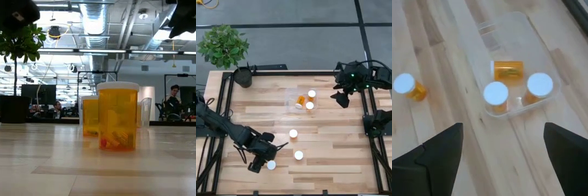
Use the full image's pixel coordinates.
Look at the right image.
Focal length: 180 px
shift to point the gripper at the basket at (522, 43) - 7cm right / 3cm up
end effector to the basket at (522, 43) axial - 35cm
